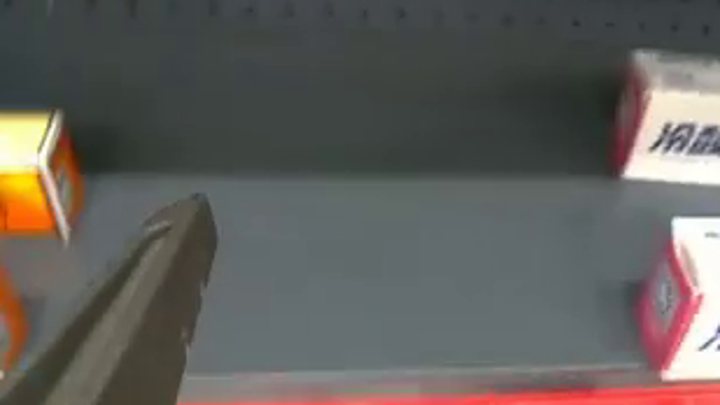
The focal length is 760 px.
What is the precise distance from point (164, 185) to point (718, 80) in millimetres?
288

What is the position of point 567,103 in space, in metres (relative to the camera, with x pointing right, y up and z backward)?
(0.128, 0.061, -0.467)

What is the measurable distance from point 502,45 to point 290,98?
15.2 cm

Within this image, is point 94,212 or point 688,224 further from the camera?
point 94,212

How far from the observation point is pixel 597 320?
0.33m

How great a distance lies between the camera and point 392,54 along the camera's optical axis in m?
0.50

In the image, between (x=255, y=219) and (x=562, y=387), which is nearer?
(x=562, y=387)

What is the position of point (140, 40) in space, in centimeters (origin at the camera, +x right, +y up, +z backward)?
(-13.0, 9.7, -49.5)

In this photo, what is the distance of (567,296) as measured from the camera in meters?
0.34

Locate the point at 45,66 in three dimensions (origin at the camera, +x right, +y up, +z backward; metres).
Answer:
(-0.177, 0.077, -0.472)

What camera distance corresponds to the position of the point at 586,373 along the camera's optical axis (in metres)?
0.31

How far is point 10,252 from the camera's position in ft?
1.17

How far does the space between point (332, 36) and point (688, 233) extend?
0.28 m

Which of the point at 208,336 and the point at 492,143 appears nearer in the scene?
the point at 208,336

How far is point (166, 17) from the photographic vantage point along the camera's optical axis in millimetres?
511

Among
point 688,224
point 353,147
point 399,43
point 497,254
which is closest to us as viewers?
point 688,224

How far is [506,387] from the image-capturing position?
12.08 inches

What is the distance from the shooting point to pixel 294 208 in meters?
0.39

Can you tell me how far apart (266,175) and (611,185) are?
0.18 m

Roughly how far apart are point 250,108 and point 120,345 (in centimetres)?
35.5

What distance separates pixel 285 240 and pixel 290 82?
0.439ft

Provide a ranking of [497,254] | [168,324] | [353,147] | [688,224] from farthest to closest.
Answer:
[353,147]
[497,254]
[688,224]
[168,324]

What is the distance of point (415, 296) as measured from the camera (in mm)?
343
